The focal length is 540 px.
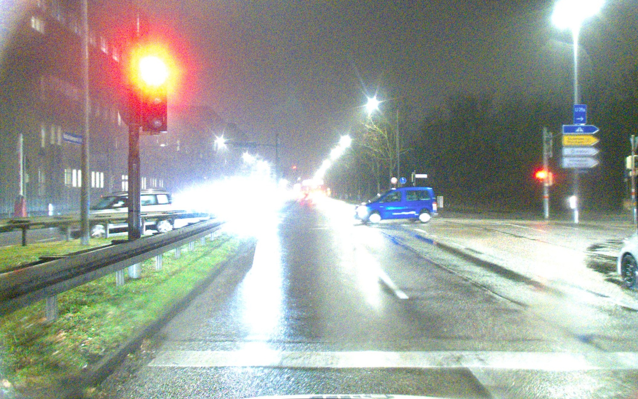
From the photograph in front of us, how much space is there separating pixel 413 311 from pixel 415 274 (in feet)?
11.7

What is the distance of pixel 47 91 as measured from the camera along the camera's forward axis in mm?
49104

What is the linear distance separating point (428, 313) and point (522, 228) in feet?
58.0

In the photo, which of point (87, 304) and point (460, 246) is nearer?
point (87, 304)

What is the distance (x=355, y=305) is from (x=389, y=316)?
0.70 m

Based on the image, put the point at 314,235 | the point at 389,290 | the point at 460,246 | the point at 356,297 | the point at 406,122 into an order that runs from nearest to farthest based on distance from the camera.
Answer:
1. the point at 356,297
2. the point at 389,290
3. the point at 460,246
4. the point at 314,235
5. the point at 406,122

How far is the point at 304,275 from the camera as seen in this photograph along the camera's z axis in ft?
33.6

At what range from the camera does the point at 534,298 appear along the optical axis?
824 centimetres

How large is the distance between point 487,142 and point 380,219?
32508 mm

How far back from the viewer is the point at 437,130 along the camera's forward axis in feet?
244

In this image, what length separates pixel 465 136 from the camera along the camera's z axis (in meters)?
67.8

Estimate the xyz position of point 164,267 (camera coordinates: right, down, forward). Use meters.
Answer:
(-2.86, 1.22, 9.63)

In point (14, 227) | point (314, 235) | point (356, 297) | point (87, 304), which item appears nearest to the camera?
point (87, 304)

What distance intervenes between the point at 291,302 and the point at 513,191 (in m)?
48.0

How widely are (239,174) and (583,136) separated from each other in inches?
978

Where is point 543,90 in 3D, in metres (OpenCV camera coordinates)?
(10.70, -4.94, 26.25)

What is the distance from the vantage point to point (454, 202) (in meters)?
57.3

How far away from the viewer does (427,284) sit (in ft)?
31.3

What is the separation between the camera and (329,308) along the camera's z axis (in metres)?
7.54

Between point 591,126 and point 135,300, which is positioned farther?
point 591,126

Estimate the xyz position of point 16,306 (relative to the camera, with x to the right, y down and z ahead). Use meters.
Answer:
(-2.30, 0.78, 4.00)

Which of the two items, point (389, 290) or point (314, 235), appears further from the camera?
point (314, 235)

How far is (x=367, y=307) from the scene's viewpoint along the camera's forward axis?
7.54 m
